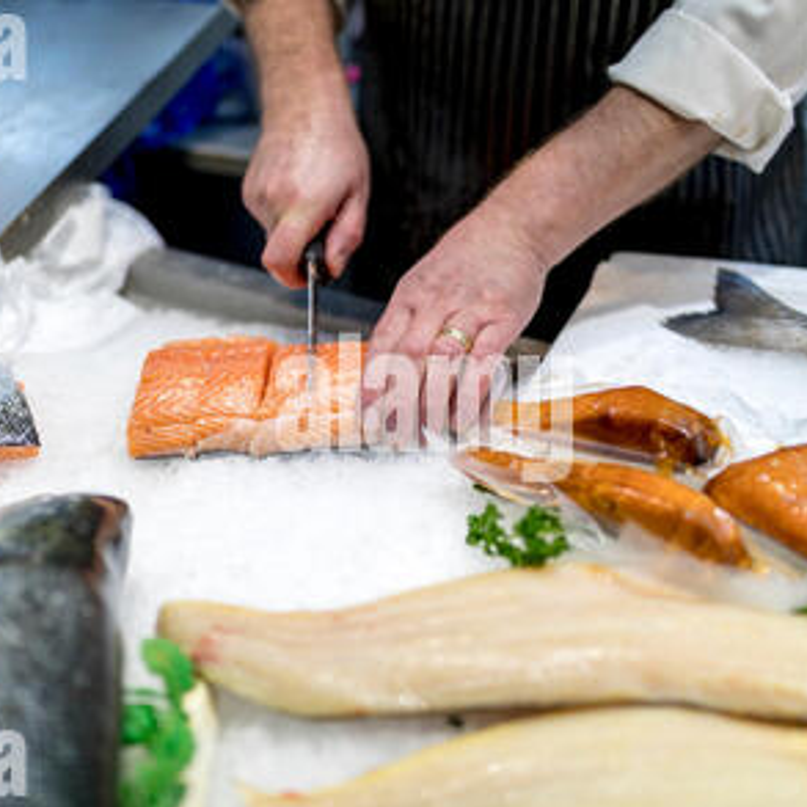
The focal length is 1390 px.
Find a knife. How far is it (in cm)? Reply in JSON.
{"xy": [315, 282], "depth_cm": 98.1}
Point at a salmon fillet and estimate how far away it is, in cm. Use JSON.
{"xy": [637, 502], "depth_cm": 76.3}
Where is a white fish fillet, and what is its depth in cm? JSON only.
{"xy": [579, 648], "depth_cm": 69.4}
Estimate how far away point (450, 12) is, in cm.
112.0
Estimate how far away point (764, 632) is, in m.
0.704
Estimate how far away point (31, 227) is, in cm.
108.4
